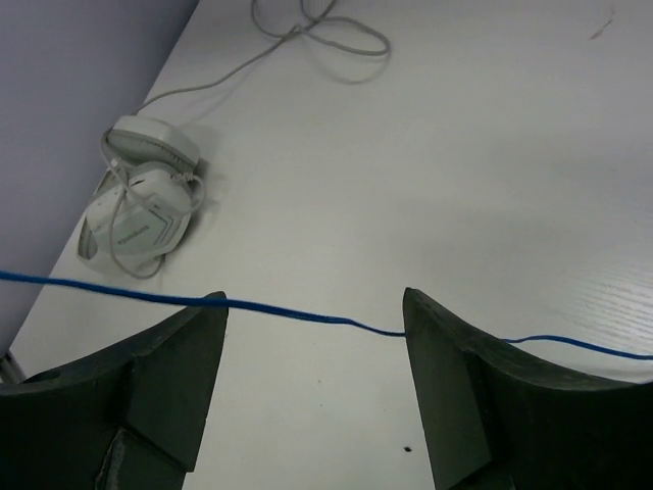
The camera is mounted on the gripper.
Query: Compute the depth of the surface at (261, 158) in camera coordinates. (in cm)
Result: 44.0
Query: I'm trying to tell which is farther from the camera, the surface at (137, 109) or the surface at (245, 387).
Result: surface at (137, 109)
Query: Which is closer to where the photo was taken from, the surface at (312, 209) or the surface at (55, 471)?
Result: surface at (55, 471)
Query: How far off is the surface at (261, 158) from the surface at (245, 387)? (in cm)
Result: 23.7
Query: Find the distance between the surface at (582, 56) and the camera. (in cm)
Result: 28.2
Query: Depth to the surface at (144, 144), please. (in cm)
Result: 42.7
